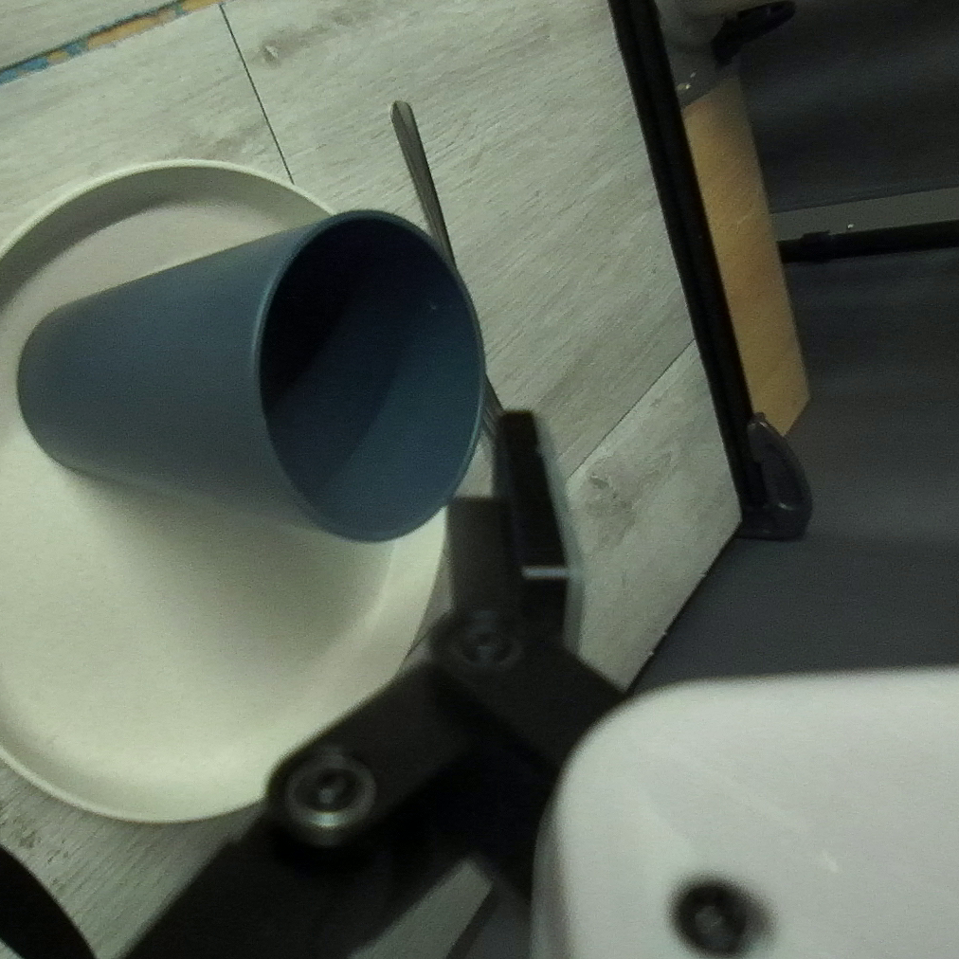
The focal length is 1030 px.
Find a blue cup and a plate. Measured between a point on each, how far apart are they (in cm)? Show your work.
Blue cup: pixel (235, 389), depth ≈ 25.2 cm
Plate: pixel (159, 630), depth ≈ 39.9 cm
Difference across the image ≈ 10.2 cm
Depth difference = 39.9 − 25.2 = 14.7 cm
Total distance = √(difference across the image² + depth difference²) = √(10.2² + 14.7²) = 17.9 cm
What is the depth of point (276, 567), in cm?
43.8
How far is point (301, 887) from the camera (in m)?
0.094
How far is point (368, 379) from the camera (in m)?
0.338
